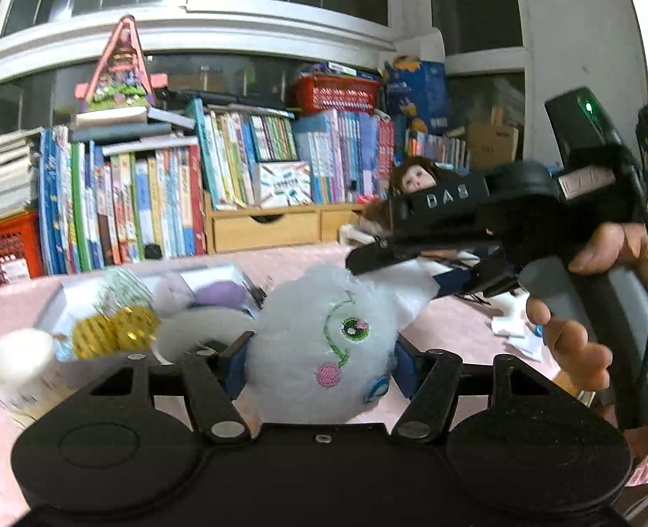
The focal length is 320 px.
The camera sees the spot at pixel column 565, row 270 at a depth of 12.0 centimetres.
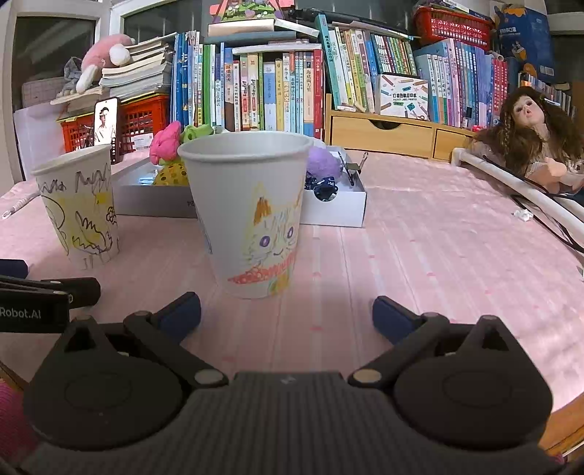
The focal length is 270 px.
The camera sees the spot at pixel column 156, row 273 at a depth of 17.8 centimetres.
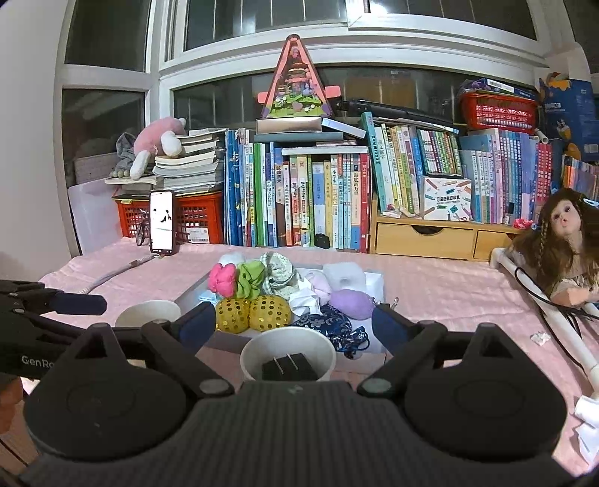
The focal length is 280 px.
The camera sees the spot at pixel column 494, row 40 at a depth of 48.4 centimetres.
